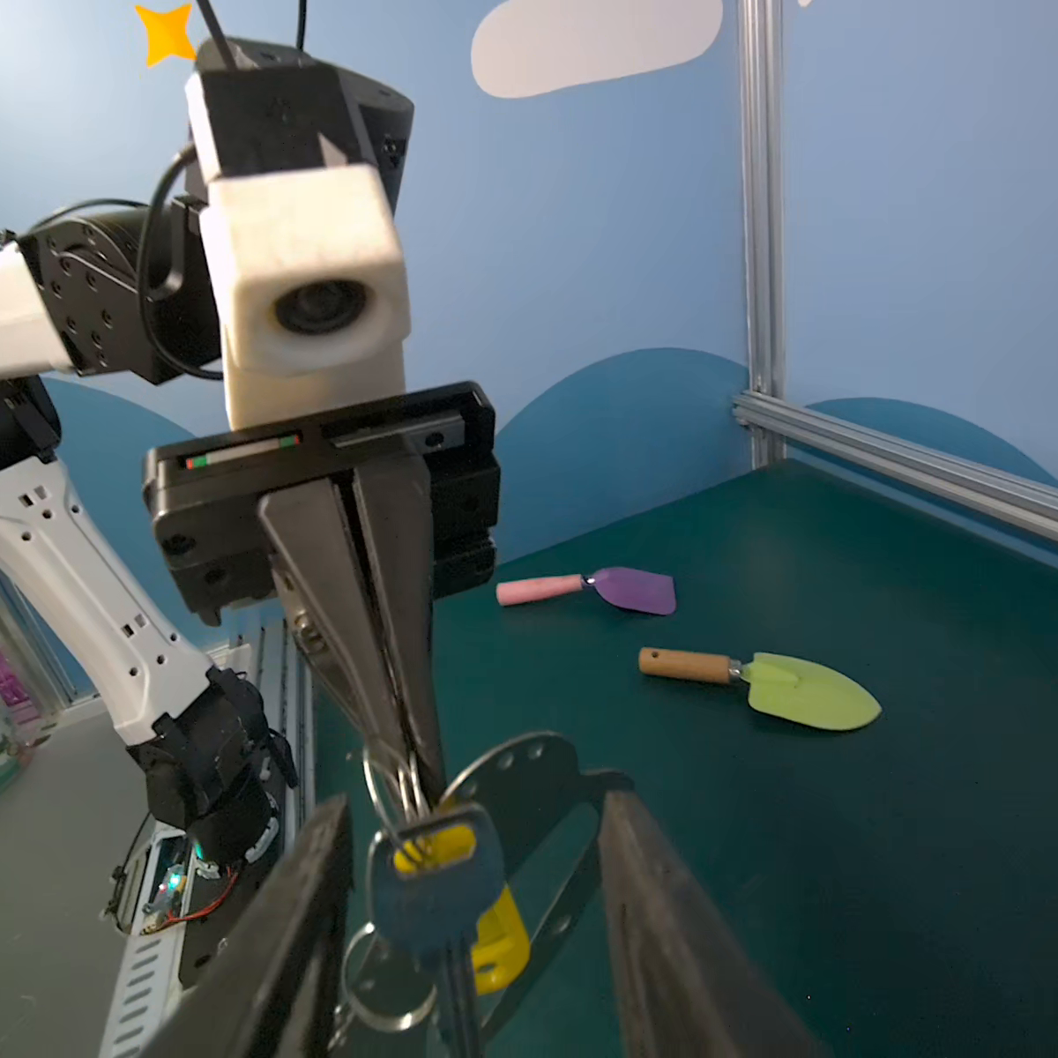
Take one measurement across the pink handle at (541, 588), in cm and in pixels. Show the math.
Actual span ≈ 10.3 cm
Edge pixels: (497, 595), (584, 582)
Span in the image = √((584 - 497)² + (595 - 582)²) = 88 px
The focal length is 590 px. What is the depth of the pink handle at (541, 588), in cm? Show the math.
Distance = focal length · actual span / span in the image = 590 · 10.3 / 88 = 69.1 cm
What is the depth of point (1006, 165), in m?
0.525
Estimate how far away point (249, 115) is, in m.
0.101
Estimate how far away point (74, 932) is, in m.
0.468
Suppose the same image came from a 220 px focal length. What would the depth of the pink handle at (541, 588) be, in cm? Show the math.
Distance = focal length · actual span / span in the image = 220 · 10.3 / 88 = 25.8 cm
